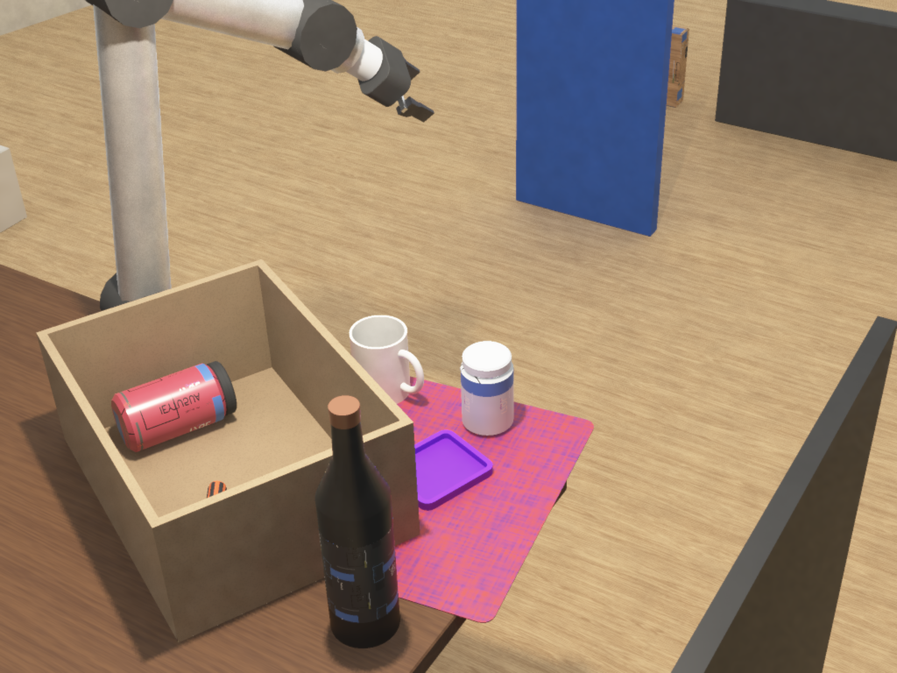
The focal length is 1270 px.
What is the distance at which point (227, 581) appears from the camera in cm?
135.5

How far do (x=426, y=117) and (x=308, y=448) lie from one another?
51.4 centimetres

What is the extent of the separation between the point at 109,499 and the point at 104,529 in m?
0.068

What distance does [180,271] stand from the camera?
11.155 ft

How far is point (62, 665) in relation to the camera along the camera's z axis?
134.3cm

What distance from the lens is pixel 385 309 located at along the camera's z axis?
322.3 cm

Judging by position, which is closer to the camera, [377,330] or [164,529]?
[164,529]

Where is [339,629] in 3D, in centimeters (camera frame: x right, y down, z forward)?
(-11.6, 31.1, 134.6)

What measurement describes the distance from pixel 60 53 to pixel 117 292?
3.259 metres

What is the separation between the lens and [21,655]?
4.449 ft

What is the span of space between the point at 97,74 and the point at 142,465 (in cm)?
318.6

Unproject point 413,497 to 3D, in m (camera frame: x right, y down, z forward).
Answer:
(-0.040, 0.183, 1.444)

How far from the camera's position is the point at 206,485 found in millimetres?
1560

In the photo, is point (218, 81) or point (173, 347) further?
point (218, 81)

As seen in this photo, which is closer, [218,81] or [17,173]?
[17,173]

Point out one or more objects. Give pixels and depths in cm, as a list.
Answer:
- mug (385, 358): 163.3 cm
- bottle (356, 536): 125.3 cm

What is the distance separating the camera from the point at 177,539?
1287mm

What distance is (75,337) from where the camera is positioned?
1.564 m
